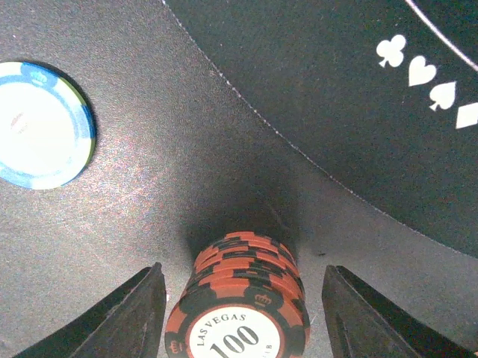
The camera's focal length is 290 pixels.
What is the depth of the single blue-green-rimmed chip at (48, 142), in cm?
9.3
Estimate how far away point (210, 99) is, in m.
0.091
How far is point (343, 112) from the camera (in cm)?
9.0
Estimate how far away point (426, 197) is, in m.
0.099
